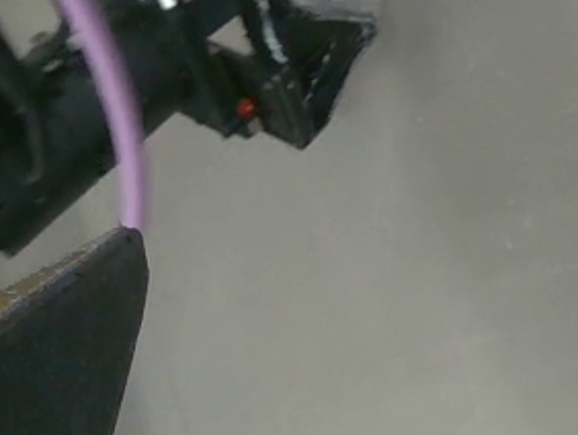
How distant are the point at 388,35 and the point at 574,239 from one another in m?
0.160

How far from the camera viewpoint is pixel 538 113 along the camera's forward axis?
0.419 meters

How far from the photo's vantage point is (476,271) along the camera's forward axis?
45.7 cm

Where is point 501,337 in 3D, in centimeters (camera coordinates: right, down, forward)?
(12.1, 6.8, 45.4)

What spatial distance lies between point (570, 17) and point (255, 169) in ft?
0.770

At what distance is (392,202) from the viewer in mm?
484

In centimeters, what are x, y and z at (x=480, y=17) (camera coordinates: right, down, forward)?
(10.6, -11.1, 43.0)

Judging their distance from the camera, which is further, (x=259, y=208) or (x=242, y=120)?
(x=259, y=208)

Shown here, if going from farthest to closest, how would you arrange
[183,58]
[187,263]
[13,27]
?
[13,27]
[187,263]
[183,58]

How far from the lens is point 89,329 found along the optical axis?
0.422ft

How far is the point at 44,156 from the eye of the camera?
1.075 ft

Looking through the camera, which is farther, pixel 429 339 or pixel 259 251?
pixel 259 251

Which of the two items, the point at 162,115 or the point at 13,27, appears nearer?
the point at 162,115

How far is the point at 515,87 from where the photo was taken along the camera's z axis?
1.390 feet

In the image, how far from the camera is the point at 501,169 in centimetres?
43.7

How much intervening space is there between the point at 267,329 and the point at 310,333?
36mm

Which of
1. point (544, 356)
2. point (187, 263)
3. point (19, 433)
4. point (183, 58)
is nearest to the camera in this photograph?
point (19, 433)

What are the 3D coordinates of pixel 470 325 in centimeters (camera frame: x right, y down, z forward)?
(10.6, 6.2, 46.5)

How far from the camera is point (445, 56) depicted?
447mm

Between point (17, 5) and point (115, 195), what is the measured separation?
0.182 metres

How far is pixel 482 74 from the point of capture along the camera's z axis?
0.435m

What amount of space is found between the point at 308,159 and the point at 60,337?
40.5cm

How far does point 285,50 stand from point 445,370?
0.231 metres
